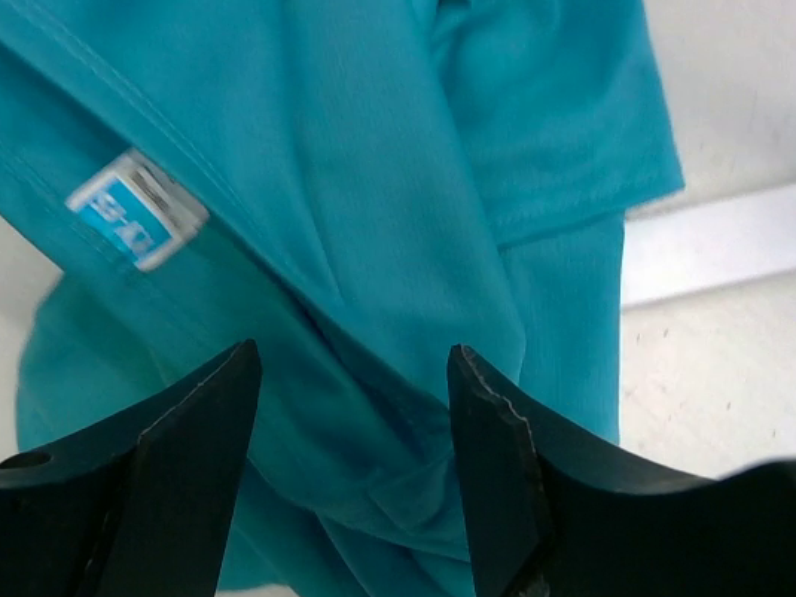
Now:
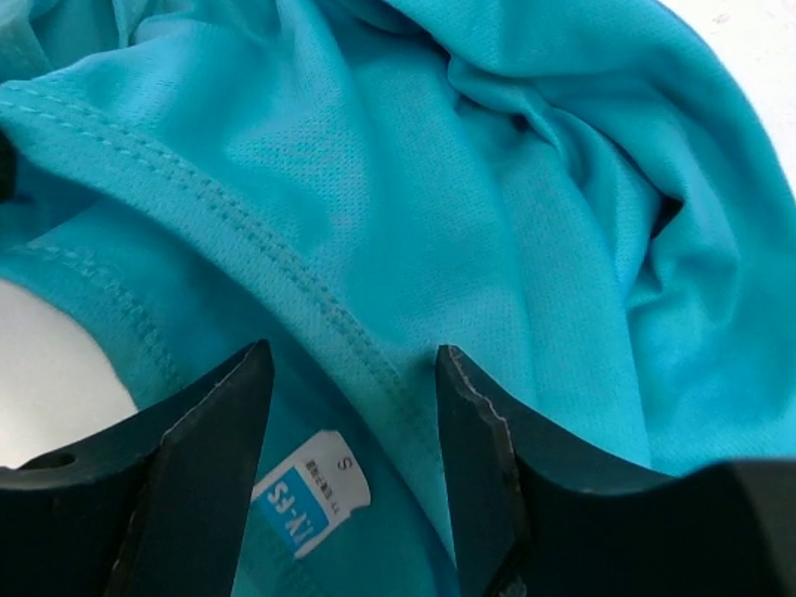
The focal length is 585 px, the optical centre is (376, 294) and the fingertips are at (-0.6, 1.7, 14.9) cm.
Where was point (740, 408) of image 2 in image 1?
[565, 97]
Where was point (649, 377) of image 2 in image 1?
[472, 94]
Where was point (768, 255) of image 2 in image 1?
out of view
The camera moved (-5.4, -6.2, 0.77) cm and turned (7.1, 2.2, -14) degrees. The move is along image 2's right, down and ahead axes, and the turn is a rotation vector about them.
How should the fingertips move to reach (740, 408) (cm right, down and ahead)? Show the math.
In image 1: (565, 97)
Lens distortion: small
Corrected for the turn = (565, 97) rotated by (-7.1, -2.2, 14) degrees = (567, 222)
Disparity in y = 222 − 408 = -186 px
Pixels from centre = 222 − 294 = -72 px
Depth = (focal length × move down − pixels from centre × move ahead) / disparity = (585 × (-6.2) − (-72) × 0.77) / (-186) = (-3627 − (-55.44)) / (-186) = -3571.56 / (-186) = 19.2 cm
Right of the camera ≈ 12.1 cm
Down from the camera ≈ 3.8 cm
Offset = (right, down, depth) − fingertips = (12.1, 3.8, 19.2) − (-0.6, 1.7, 14.9) = (12.7, 2.1, 4.3) cm
Would closing now pinch that exact spot? no
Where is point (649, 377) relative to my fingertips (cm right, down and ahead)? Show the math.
In image 1: (472, 94)
Lens distortion: small
Corrected for the turn = (472, 94) rotated by (-7.1, -2.2, 14) degrees = (482, 197)
Disparity in y = 197 − 377 = -180 px
Pixels from centre = 197 − 294 = -97 px
Depth = (focal length × move down − pixels from centre × move ahead) / disparity = (585 × (-6.2) − (-97) × 0.77) / (-180) = (-3627 − (-74.69)) / (-180) = -3552.31 / (-180) = 19.7 cm
Right of the camera = (x − centre x) × depth / focal length = (649 − 376) × 19.7 / 585 = 9.2 cm
Down from the camera = (y − centre y) × depth / focal length = (377 − 294) × 19.7 / 585 = 2.8 cm
Offset = (right, down, depth) − fingertips = (9.2, 2.8, 19.7) − (-0.6, 1.7, 14.9) = (9.8, 1.1, 4.8) cm
Would closing now pinch that exact spot? no
